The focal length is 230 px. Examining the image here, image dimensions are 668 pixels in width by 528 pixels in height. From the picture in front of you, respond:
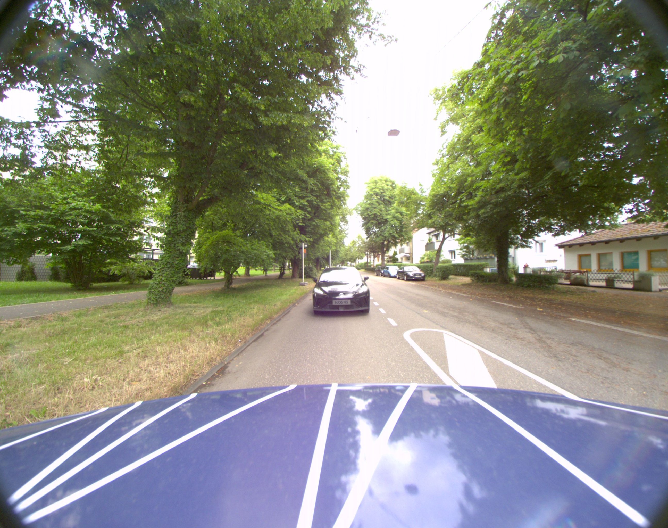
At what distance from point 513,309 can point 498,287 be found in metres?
6.21

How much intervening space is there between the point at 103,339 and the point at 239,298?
232 inches

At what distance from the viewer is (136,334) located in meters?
4.97

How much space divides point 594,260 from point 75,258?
3127cm

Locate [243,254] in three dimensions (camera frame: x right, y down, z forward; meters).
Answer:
(-3.94, -0.53, 10.06)

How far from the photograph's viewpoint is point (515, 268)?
69.7ft

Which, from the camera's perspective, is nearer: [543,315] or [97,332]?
[97,332]

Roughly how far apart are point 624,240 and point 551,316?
12441 millimetres

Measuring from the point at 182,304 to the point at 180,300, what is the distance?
1.32m

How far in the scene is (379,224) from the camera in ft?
125

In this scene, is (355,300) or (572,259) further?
(572,259)

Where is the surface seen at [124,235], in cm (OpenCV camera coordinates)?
(-1285, -192, 1432)

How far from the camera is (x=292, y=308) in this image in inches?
365

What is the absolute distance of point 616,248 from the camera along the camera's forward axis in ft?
46.7

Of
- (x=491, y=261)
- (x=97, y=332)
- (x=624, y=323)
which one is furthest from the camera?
(x=491, y=261)

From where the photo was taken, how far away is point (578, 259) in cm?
1639

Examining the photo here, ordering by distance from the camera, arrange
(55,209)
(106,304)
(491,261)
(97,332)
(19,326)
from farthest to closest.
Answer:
(491,261) → (55,209) → (106,304) → (19,326) → (97,332)

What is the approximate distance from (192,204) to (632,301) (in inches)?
609

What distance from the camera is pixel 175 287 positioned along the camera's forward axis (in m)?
6.63

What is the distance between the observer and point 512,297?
36.0 ft

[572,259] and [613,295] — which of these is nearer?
[613,295]

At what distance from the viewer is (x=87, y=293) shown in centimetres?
1222

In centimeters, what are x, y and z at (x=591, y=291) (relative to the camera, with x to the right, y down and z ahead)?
(1313, 127, 1204)
